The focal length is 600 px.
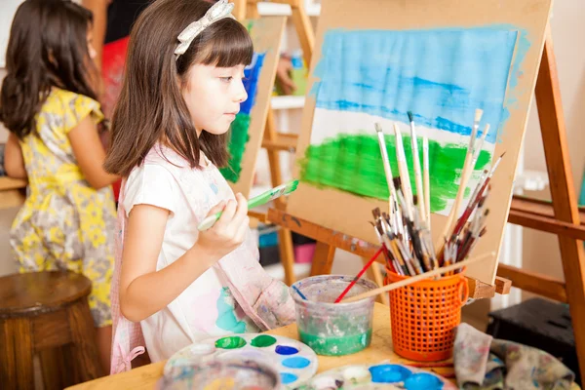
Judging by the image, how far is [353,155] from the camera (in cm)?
158

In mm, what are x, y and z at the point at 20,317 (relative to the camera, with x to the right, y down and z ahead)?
(-786, 354, 1736)

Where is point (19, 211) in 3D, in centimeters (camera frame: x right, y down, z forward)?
(-109, 6, 238)

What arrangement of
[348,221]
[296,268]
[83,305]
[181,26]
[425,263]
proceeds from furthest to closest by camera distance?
1. [296,268]
2. [83,305]
3. [348,221]
4. [181,26]
5. [425,263]

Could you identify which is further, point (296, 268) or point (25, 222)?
point (296, 268)

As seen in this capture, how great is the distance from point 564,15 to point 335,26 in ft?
3.87

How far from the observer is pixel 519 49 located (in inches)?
48.3

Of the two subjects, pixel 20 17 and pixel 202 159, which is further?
pixel 20 17

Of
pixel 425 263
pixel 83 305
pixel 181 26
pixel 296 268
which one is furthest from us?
pixel 296 268

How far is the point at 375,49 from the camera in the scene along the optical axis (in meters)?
1.56

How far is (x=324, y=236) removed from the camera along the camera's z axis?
1611mm

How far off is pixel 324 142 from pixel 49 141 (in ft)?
3.36

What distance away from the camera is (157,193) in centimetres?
107

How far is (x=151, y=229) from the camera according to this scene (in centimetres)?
104

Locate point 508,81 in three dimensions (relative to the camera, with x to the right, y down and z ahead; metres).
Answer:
(0.45, -0.24, 1.24)

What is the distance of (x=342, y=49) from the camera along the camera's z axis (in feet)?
5.43

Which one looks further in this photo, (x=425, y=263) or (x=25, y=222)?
(x=25, y=222)

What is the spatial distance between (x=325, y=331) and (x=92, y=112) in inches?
58.6

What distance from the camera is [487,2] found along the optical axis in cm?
131

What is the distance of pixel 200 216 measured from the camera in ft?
3.87

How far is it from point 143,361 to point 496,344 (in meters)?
1.32

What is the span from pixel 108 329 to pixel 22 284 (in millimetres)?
416

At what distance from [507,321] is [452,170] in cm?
100
